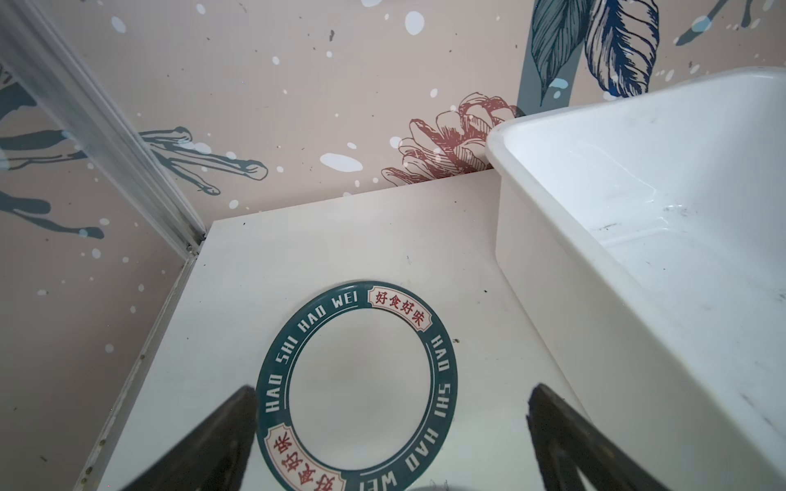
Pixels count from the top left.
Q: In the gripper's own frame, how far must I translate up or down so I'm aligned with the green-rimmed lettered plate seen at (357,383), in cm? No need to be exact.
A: down: 14
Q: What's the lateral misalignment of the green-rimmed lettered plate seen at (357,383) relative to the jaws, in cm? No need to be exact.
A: left: 3
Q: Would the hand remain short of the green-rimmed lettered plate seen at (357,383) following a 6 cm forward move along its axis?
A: yes
